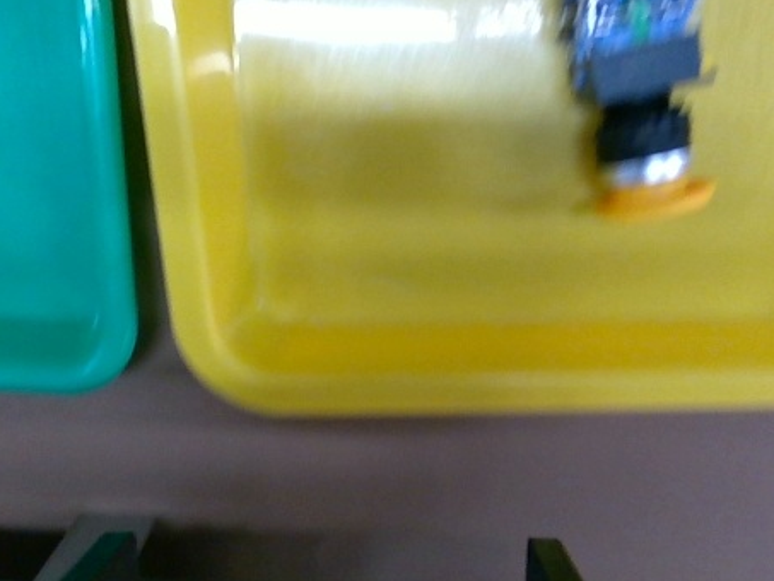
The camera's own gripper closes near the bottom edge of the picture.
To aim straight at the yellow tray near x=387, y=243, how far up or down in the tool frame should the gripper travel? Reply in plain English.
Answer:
Should be 3 in up.
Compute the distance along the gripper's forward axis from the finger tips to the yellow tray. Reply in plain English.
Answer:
About 4 in along the axis.
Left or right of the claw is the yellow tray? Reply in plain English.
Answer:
From what I can see, right.
